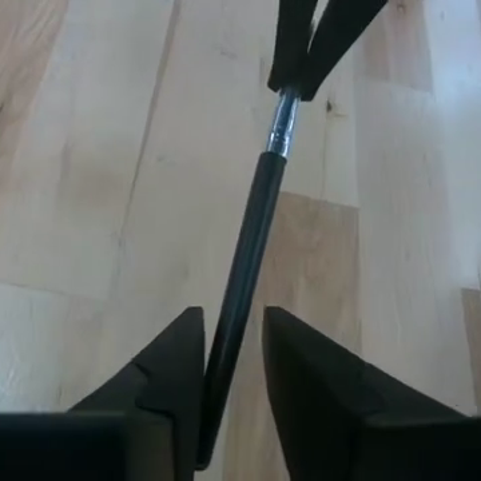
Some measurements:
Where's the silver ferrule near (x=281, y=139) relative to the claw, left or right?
Right.
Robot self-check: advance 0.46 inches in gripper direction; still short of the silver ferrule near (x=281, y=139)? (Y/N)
Y.
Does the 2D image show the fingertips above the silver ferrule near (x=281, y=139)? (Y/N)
N.
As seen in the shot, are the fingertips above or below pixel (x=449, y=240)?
Below.
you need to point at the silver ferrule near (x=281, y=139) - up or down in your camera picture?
Up.
